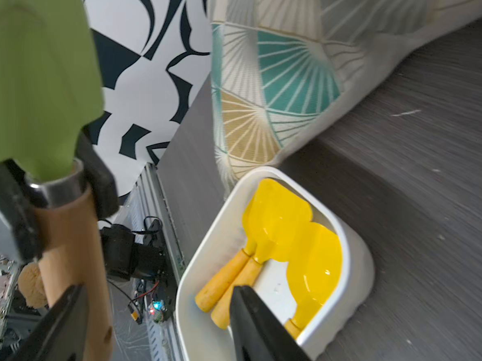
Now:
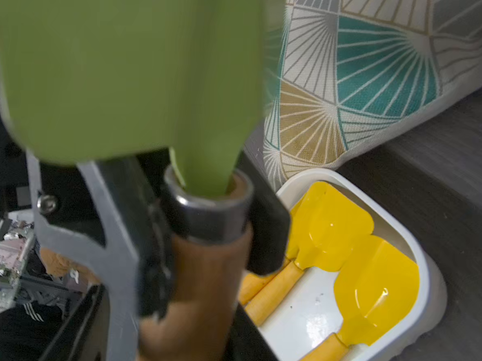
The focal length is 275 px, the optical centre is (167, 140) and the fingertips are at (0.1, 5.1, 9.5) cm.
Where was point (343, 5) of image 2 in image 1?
[258, 21]
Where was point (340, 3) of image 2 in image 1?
[256, 20]
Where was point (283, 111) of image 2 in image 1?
[225, 118]
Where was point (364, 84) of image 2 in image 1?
[283, 88]
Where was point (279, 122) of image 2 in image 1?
[223, 129]
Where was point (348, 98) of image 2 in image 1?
[273, 101]
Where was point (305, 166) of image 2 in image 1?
[251, 166]
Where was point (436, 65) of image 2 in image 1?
[333, 67]
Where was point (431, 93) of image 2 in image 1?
[335, 90]
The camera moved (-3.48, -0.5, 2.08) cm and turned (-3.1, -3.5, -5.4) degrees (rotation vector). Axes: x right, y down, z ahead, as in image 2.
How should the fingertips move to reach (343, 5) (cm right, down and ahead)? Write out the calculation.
In image 1: (258, 21)
Lens distortion: small
Without the rotation = (258, 21) rotated by (3.1, 3.5, 5.4) degrees = (292, 10)
Disparity in x = 292 - 343 = -51 px
Pixels from centre = 292 - 167 = 125 px
Depth = (focal length × move right - pixels from centre × move ahead) / disparity = (275 × (-3.48) - 125 × 2.08) / (-51) = (-957 - 260) / (-51) = -1217 / (-51) = 23.9 cm
Right of the camera ≈ 15.4 cm
Down from the camera ≈ -11.0 cm
Offset = (right, down, depth) - fingertips = (15.4, -11.0, 23.9) - (0.1, 5.1, 9.5) = (15.3, -16.1, 14.4) cm
Between the fingers? no
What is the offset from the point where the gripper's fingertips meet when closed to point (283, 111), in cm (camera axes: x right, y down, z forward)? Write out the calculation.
In image 1: (225, 118)
Lens distortion: small
Without the rotation = (225, 118) rotated by (3.1, 3.5, 5.4) degrees = (246, 109)
Disparity in x = 246 - 283 = -37 px
Pixels from centre = 246 - 167 = 79 px
Depth = (focal length × move right - pixels from centre × move ahead) / disparity = (275 × (-3.48) - 79 × 2.08) / (-37) = (-957 - 164.32) / (-37) = -1121.32 / (-37) = 30.3 cm
Right of the camera ≈ 12.8 cm
Down from the camera ≈ -3.0 cm
Offset = (right, down, depth) - fingertips = (12.8, -3.0, 30.3) - (0.1, 5.1, 9.5) = (12.7, -8.1, 20.8) cm
Between the fingers? no
